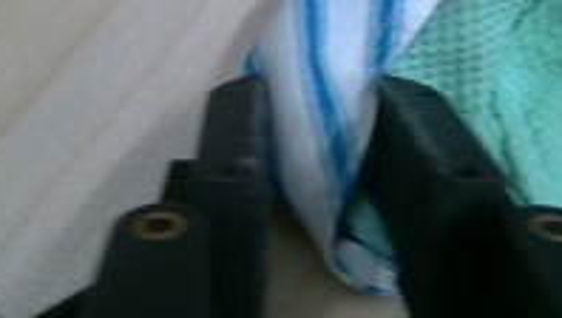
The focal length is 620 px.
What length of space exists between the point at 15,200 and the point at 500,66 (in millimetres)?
87

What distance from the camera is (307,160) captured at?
89 millimetres

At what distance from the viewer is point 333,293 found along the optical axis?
112 millimetres

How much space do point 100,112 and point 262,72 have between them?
0.038 m

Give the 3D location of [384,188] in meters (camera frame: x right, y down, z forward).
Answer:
(0.014, 0.004, 0.086)

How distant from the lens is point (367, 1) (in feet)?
0.302

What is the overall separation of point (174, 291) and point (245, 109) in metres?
0.032

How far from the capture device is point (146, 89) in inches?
4.61

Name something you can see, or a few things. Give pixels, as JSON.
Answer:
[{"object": "striped tie", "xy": [347, 35]}]

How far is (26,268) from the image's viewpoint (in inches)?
4.31

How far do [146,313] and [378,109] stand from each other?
0.045m

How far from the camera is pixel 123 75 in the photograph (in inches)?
4.63

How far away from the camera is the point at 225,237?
0.241 ft

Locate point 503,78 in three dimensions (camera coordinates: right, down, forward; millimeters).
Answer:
(35, -13, 97)

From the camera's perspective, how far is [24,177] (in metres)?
0.113

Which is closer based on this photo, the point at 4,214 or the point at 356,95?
the point at 356,95

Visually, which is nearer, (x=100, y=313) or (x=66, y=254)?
(x=100, y=313)

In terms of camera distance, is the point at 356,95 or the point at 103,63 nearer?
the point at 356,95
